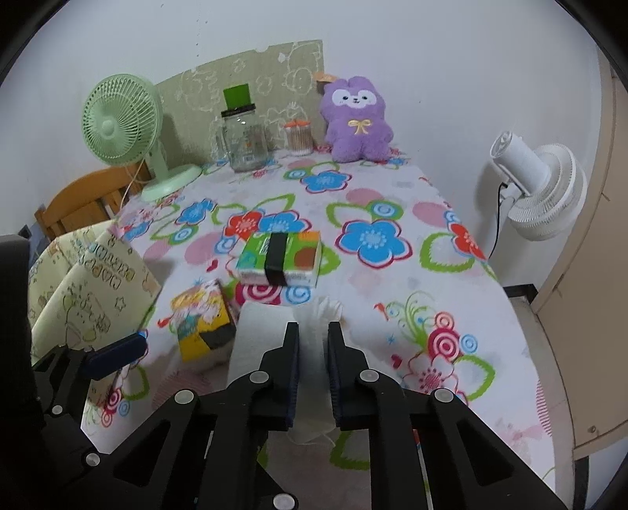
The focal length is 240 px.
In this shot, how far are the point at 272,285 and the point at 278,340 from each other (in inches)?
3.31

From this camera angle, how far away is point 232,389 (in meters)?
0.07

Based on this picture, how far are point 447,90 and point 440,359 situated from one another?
2.057 ft

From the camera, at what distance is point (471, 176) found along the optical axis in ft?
1.85

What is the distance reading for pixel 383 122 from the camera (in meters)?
0.41

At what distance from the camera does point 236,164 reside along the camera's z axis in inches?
17.93

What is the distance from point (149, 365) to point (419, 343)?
0.23m

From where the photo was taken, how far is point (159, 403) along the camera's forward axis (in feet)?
0.47

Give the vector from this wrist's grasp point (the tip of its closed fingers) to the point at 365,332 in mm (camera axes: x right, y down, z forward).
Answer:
(39, 12, 46)

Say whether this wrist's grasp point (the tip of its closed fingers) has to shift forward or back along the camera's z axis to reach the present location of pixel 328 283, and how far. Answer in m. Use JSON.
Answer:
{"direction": "forward", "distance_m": 0.087}

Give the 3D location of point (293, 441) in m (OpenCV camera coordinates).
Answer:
(-0.012, 0.106, 0.121)

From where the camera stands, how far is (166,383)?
155 mm

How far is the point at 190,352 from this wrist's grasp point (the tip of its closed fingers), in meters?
0.10

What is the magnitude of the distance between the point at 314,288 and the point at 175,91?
64.6cm

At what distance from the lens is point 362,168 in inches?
16.12

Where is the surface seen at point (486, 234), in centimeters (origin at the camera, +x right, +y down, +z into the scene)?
(62.5, -12.2, 69.4)

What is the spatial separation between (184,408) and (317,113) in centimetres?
60.9

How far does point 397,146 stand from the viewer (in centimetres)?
54.1

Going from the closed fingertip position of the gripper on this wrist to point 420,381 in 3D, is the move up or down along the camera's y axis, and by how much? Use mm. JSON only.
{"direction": "down", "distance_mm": 41}

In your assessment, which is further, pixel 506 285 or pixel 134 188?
pixel 506 285

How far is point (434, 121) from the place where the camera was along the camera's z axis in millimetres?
476

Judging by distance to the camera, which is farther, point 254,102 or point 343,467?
point 254,102

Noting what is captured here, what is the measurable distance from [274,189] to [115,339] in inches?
12.41

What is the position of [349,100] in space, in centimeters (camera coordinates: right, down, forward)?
(7.5, -33.7, 39.5)

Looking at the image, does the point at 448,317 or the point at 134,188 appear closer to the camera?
the point at 448,317

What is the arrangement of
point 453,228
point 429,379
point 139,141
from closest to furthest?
point 429,379, point 453,228, point 139,141

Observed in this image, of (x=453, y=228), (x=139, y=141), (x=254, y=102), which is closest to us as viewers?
(x=453, y=228)
